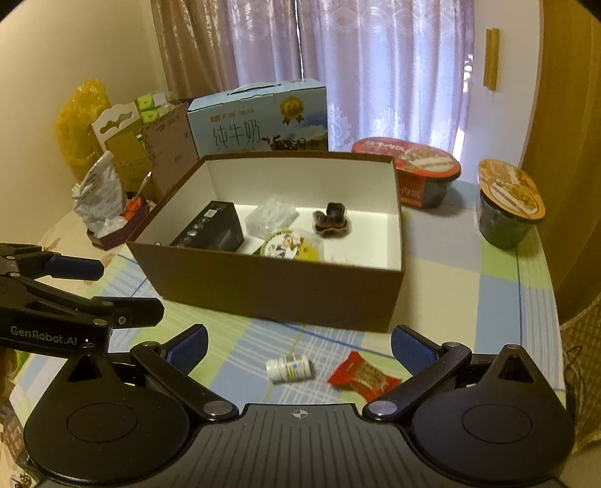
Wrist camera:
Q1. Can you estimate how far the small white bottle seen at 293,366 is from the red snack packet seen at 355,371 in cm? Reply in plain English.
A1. approx 6.6 cm

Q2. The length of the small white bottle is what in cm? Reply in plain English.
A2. Roughly 4.7 cm.

